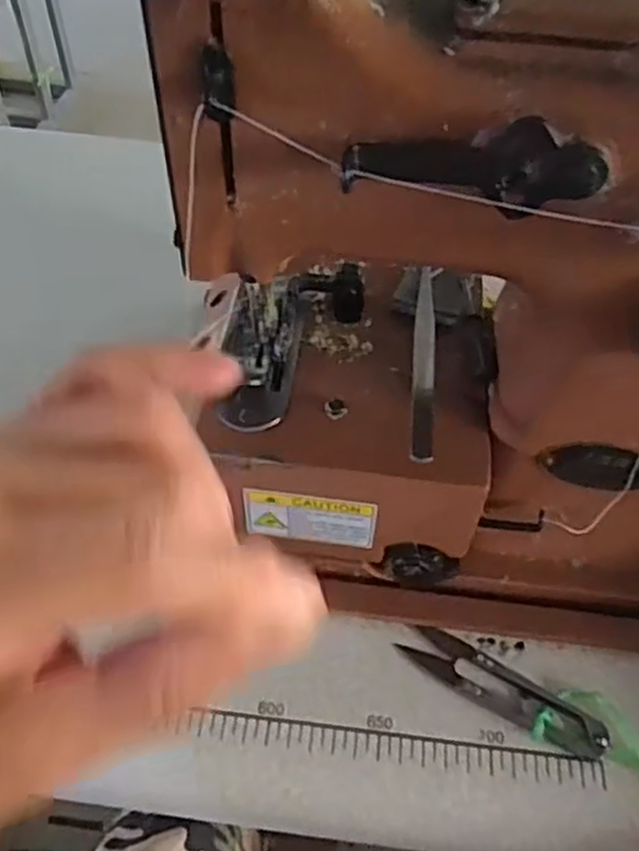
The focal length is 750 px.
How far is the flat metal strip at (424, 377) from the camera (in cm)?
34.5
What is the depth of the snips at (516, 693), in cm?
35.4
